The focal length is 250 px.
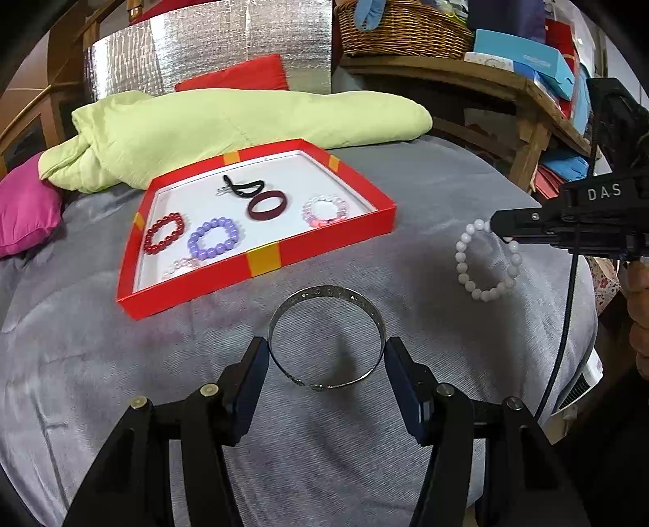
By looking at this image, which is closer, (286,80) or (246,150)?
(246,150)

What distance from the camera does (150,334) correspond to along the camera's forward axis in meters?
0.162

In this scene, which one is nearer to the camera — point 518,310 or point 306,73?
point 518,310

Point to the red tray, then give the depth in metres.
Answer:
[325,243], 0.213 metres

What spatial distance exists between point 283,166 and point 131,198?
0.299m

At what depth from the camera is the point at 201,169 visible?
0.344 metres

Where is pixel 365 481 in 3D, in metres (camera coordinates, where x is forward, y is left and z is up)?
(0.103, -0.023, -0.113)

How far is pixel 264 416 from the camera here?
13.0cm

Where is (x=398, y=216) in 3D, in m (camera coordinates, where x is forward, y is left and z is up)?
(0.263, -0.082, 0.069)

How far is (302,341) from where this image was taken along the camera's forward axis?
162 mm

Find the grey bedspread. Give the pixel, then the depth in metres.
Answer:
(426,170), 0.372 metres

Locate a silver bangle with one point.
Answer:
(327, 343)

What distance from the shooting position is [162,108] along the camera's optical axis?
0.947 feet

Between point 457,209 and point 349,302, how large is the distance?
0.215 m

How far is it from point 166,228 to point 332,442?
0.930 feet

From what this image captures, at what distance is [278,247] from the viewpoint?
19.2cm

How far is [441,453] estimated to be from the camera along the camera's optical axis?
0.155 ft

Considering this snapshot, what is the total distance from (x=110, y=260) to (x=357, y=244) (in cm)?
29.5

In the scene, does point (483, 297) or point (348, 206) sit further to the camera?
point (348, 206)

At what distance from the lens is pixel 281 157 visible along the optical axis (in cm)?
38.5

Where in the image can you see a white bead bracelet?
(487, 260)
